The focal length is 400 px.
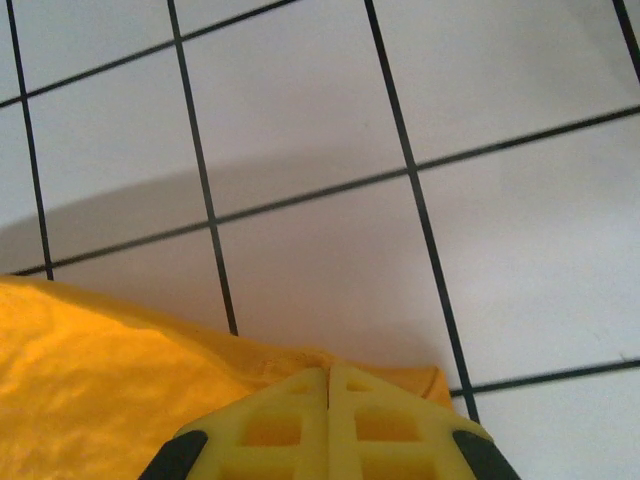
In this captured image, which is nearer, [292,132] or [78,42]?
[292,132]

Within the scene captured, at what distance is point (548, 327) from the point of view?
0.163 meters

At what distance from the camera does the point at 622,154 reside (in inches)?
6.39

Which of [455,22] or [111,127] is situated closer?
[455,22]

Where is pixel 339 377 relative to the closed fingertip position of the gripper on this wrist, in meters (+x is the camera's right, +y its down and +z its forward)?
(0.002, -0.006, -0.010)

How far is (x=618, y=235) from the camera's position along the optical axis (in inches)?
6.32

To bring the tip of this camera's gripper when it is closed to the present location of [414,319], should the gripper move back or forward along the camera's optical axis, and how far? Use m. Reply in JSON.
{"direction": "forward", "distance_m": 0.081}

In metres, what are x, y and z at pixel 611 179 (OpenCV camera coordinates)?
(0.121, -0.027, 0.162)

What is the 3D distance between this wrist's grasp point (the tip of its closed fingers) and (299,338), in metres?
0.092

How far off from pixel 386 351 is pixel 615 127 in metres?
0.135

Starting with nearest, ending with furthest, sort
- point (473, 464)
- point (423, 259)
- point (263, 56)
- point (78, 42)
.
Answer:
point (473, 464), point (423, 259), point (263, 56), point (78, 42)

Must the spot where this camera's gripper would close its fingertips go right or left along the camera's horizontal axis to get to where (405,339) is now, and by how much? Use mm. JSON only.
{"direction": "right", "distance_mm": 36}

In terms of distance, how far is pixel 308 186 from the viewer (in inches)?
7.40

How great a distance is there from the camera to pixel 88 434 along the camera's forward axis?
200 mm

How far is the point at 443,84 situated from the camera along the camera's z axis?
179mm

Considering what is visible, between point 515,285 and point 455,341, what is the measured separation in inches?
1.37

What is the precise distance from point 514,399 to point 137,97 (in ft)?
0.769

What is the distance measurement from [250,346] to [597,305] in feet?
0.493

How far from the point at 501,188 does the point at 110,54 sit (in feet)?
0.705

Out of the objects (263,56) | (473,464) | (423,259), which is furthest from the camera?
(263,56)

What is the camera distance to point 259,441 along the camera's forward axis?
0.234 ft

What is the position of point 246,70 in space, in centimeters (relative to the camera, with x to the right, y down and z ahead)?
(-3.7, -8.8, 19.9)

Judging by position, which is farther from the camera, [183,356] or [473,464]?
[183,356]

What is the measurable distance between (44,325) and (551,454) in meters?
0.249

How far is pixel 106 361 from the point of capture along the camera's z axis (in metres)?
0.201

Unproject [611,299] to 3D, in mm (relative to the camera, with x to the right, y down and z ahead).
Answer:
(119, 23, 159)

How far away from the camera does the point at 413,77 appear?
18.2cm
